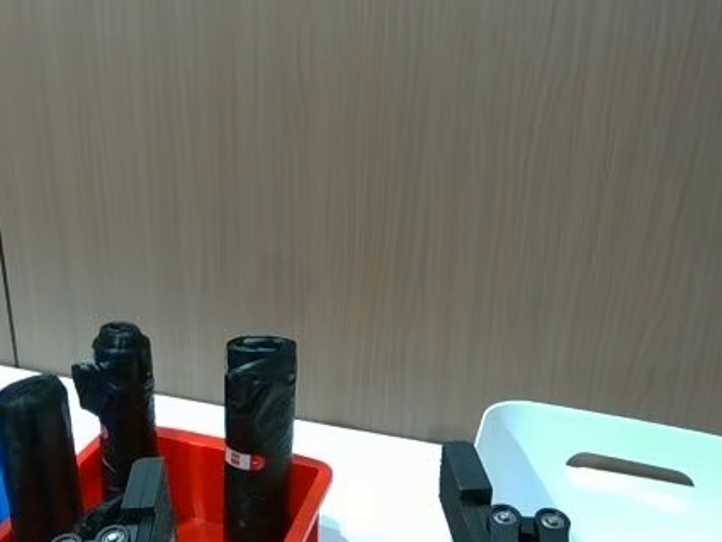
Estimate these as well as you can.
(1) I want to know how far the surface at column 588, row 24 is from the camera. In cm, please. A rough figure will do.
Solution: 49 cm
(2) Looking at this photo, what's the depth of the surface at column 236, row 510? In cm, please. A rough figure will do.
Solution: 43 cm
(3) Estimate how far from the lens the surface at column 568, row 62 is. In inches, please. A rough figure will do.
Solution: 20 in
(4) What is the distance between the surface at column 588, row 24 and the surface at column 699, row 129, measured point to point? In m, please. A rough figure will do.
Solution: 0.11 m
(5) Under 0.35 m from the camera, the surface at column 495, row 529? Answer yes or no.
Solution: yes
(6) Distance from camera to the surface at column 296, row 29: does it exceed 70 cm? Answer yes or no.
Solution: no
